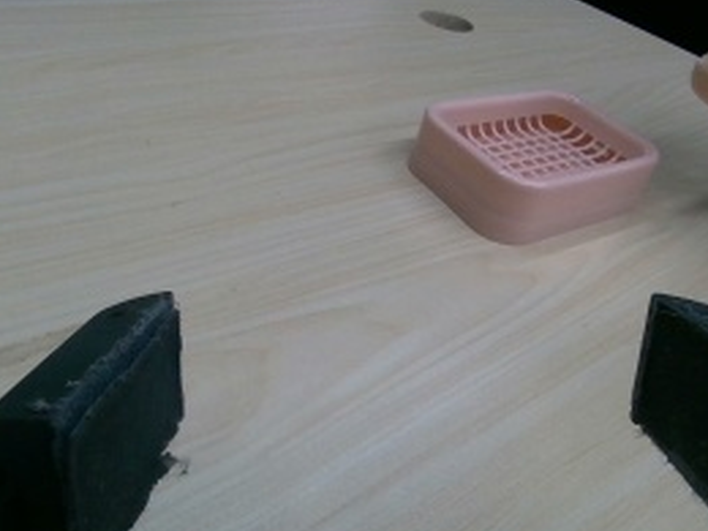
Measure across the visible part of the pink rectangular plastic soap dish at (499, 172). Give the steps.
Actual size ≈ 12.9 cm
Opposite edges: (421, 177), (657, 157)
Apparent size = √((657 − 421)² + (177 − 157)²) = 237 px
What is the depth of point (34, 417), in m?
0.061
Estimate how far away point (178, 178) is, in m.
0.280
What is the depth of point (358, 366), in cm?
21.8
